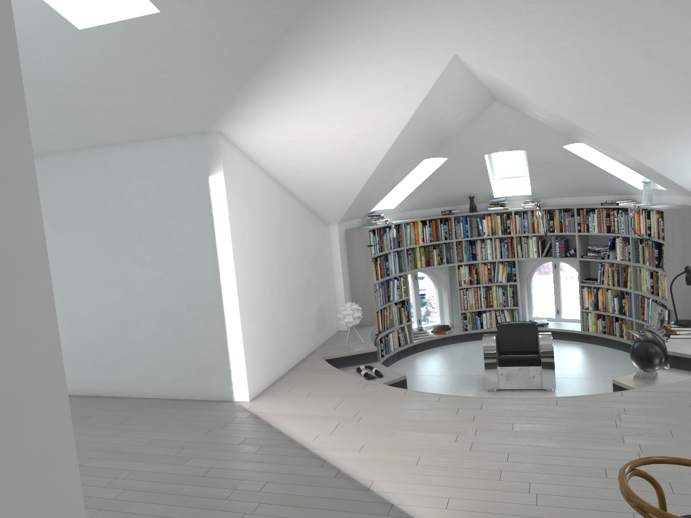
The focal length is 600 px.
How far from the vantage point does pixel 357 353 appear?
7.20 metres

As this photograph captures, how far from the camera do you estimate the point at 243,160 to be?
235 inches

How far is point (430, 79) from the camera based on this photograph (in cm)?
457

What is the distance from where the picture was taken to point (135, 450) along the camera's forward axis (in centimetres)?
493

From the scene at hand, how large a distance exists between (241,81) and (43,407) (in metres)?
2.89

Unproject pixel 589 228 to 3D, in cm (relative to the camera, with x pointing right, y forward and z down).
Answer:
(352, 864, -18)

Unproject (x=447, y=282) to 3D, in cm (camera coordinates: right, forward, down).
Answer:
(166, 980, 68)

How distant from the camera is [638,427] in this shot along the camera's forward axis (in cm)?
449

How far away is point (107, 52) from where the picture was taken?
4.41 m

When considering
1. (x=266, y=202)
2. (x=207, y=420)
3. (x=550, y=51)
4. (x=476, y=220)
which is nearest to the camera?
(x=550, y=51)

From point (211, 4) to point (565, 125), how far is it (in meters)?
3.63

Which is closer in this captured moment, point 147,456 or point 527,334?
point 147,456

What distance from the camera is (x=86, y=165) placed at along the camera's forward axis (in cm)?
610

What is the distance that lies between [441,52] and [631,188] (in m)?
5.10

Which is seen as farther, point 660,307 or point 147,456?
point 660,307

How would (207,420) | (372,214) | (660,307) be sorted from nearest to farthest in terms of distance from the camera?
(207,420) < (660,307) < (372,214)

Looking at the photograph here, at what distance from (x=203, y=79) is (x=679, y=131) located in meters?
4.06

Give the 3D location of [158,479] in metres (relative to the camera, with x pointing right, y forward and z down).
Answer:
(-1.37, 4.38, 1.75)

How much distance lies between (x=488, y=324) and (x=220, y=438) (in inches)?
223

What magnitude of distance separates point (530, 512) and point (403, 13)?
3167 millimetres

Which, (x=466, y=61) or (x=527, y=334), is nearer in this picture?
(x=466, y=61)

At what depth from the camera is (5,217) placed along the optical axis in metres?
2.59

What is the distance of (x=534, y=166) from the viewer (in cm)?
861
